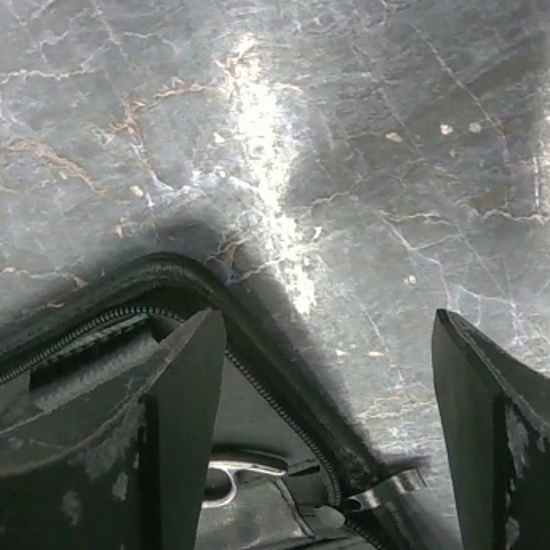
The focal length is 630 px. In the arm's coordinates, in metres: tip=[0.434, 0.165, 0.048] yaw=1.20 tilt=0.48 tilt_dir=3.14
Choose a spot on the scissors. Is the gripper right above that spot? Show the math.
Scissors: at (240, 461)
Spot straight below the gripper: (350, 263)
Offset right in the image ~ -0.034 m
Offset up in the image ~ -0.071 m
Image right, in the arm's axes = (cos(yaw), sin(yaw)) = (cos(1.20), sin(1.20)) = (0.362, 0.932)
Image up, in the arm's axes = (-sin(yaw), cos(yaw)) = (-0.932, 0.362)
Move = offset right * image right + offset up * image up = -0.034 * (0.362, 0.932) + (-0.071) * (-0.932, 0.362) = (0.054, -0.057) m
Goal = tip + move = (0.434, 0.165) + (0.054, -0.057) = (0.488, 0.108) m
Distance to move = sqrt(0.054**2 + (-0.057)**2) = 0.079 m
Lined up (within 0.02 m)? 0.079 >= 0.02, so no
